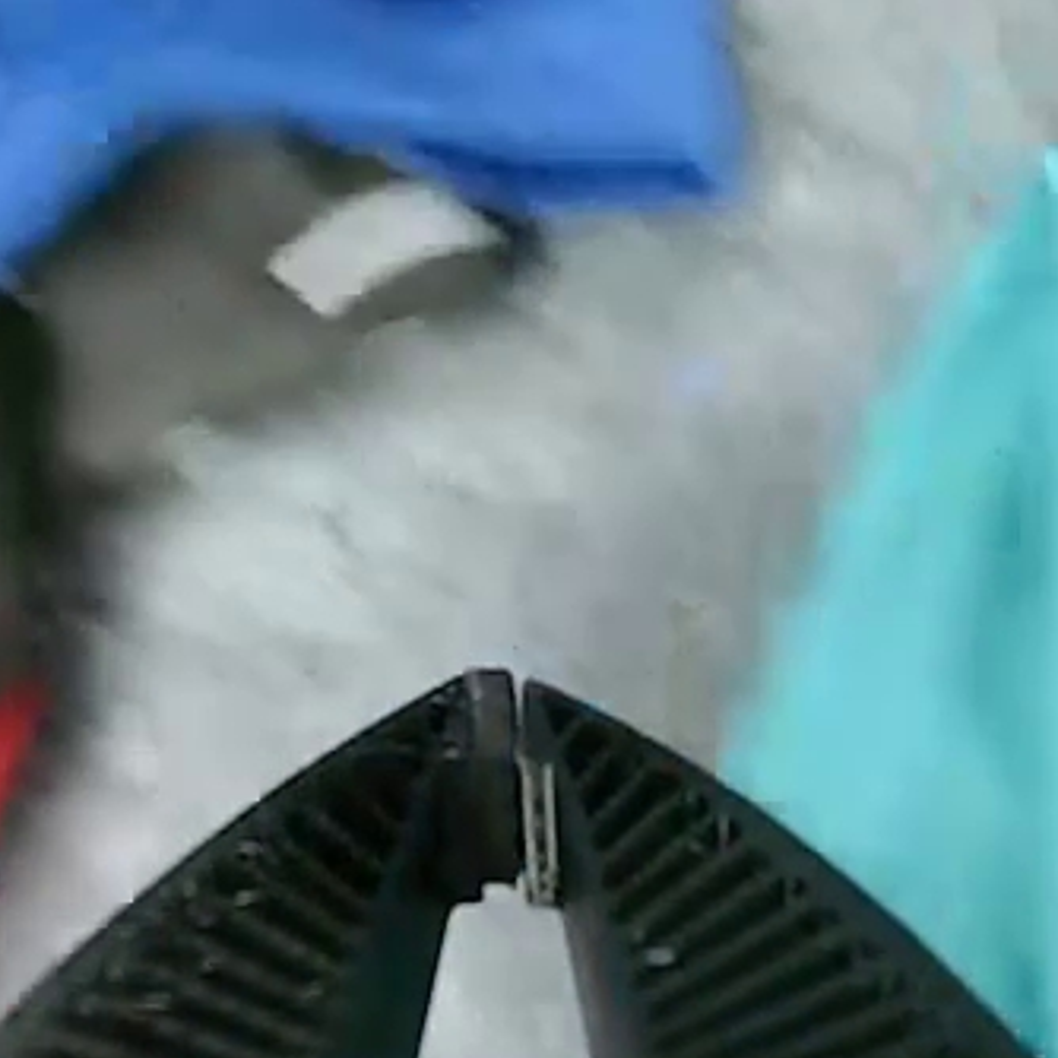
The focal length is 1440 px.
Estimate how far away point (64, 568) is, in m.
0.14
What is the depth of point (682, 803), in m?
0.11
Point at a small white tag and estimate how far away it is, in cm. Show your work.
Position in the image: (400, 226)
Edge pixels: (285, 283), (458, 203)
Apparent span = sqrt((458 - 285)^2 + (283 - 203)^2) = 191 px
True span ≈ 1.8 cm
Distance = focal length * true span / apparent span = 1440 * 1.8 / 191 = 13.6 cm
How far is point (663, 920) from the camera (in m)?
0.10
